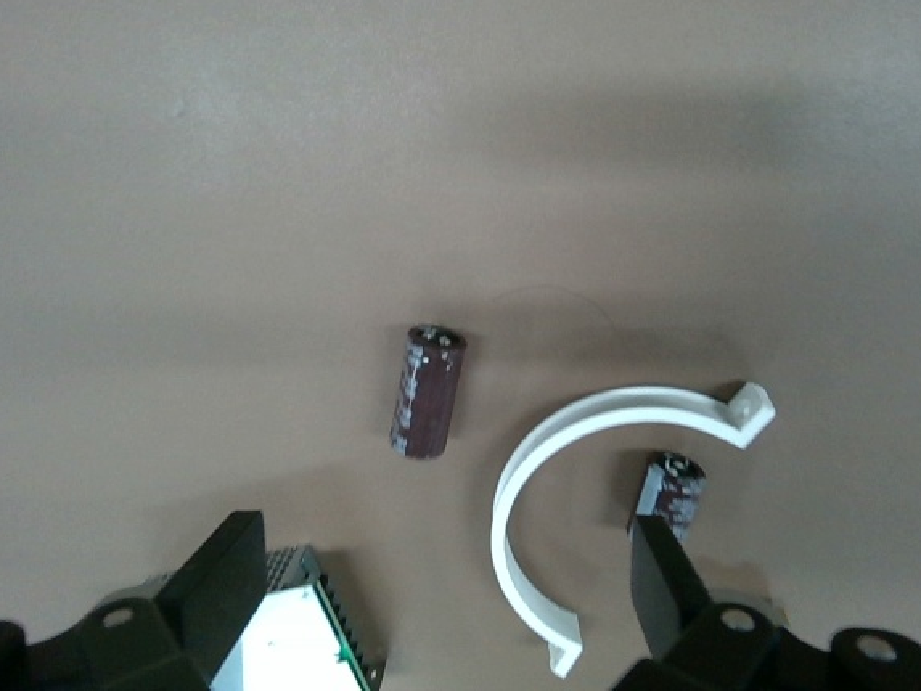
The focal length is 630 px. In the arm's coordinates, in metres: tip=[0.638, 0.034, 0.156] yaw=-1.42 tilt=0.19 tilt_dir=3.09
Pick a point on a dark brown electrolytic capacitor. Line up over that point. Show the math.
Dark brown electrolytic capacitor: at (434, 357)
Going straight down, the gripper lands at: (478, 348)
Offset right in the image ≈ -0.019 m
Offset up in the image ≈ 0.005 m
Image right, in the arm's axes = (cos(yaw), sin(yaw)) = (cos(-1.42), sin(-1.42)) = (0.150, -0.989)
Image up, in the arm's axes = (-sin(yaw), cos(yaw)) = (0.989, 0.150)
Move = offset right × image right + offset up × image up = -0.019 × (0.150, -0.989) + 0.005 × (0.989, 0.150) = (0.002, 0.020) m
Target = tip + move = (0.638, 0.034) + (0.002, 0.020) = (0.640, 0.054) m
Distance to move = √(0.002² + 0.020²) = 0.02010 m
Lined up to begin with (within 0.02 m)? 0.02010 ≥ 0.02, so no
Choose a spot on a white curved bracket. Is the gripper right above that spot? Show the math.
White curved bracket: at (736, 421)
Going straight down, the gripper lands at: (478, 348)
Offset right in the image ≈ 0.129 m
Offset up in the image ≈ -0.033 m
Image right, in the arm's axes = (cos(yaw), sin(yaw)) = (cos(-1.42), sin(-1.42)) = (0.150, -0.989)
Image up, in the arm's axes = (-sin(yaw), cos(yaw)) = (0.989, 0.150)
Move = offset right × image right + offset up × image up = 0.129 × (0.150, -0.989) + (-0.033) × (0.989, 0.150) = (-0.013, -0.133) m
Target = tip + move = (0.638, 0.034) + (-0.013, -0.133) = (0.625, -0.099) m
Distance to move = √((-0.013)² + (-0.133)²) = 0.134 m
Lined up (within 0.02 m)? 0.134 ≥ 0.02, so no
